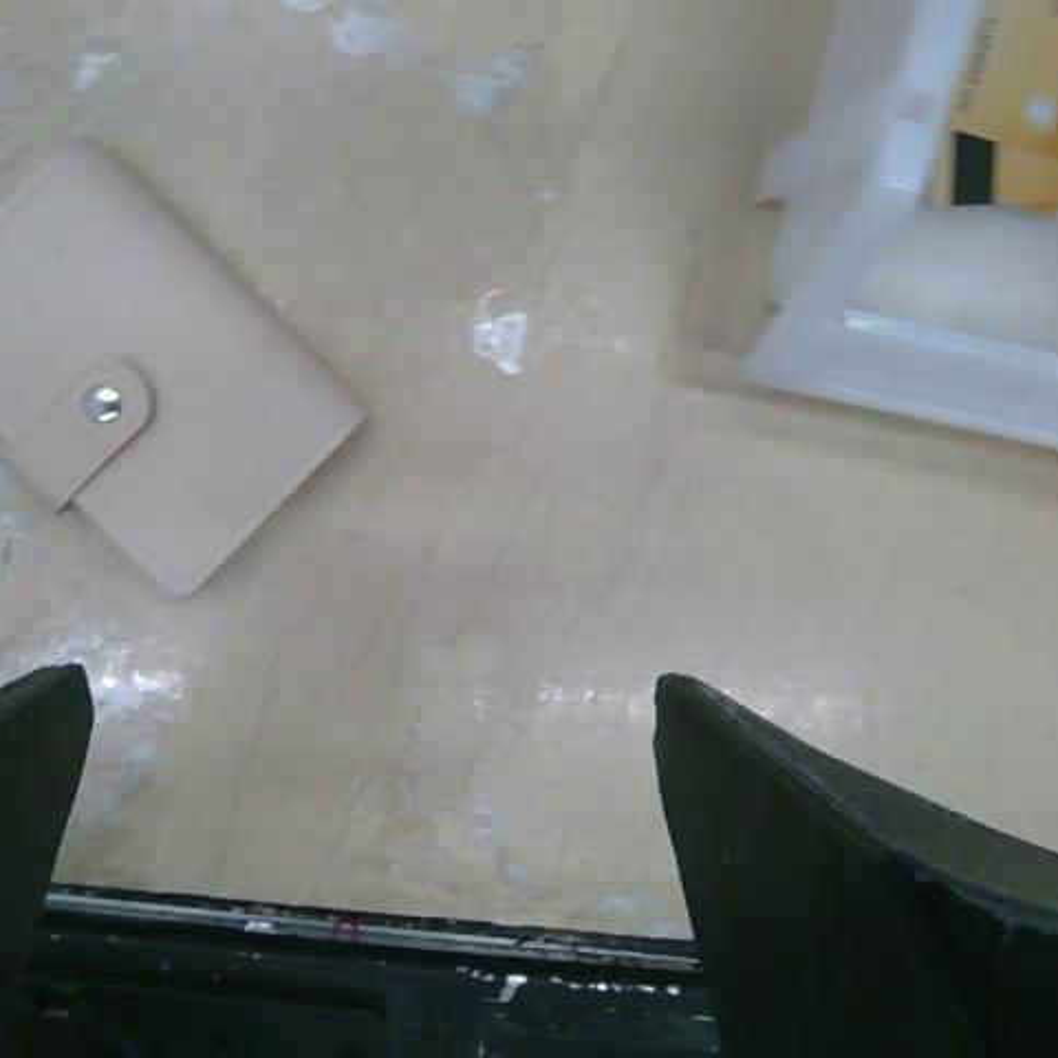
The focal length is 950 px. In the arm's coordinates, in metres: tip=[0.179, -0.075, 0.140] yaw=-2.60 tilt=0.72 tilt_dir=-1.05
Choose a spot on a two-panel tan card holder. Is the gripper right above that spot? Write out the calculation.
Two-panel tan card holder: at (153, 395)
Spot straight below the gripper: (376, 566)
Gap right in the image ≈ -0.059 m
Gap up in the image ≈ 0.049 m
Image right, in the arm's axes = (cos(yaw), sin(yaw)) = (cos(-2.60), sin(-2.60)) = (-0.857, -0.516)
Image up, in the arm's axes = (-sin(yaw), cos(yaw)) = (0.516, -0.857)
Move = gap right * image right + gap up * image up = -0.059 * (-0.857, -0.516) + 0.049 * (0.516, -0.857) = (0.076, -0.012) m
New position = tip + move = (0.179, -0.075) + (0.076, -0.012) = (0.255, -0.087) m
Length of the move = sqrt(0.076^2 + (-0.012)^2) = 0.077 m
Lined up (within 0.02 m)? 0.077 >= 0.02, so no
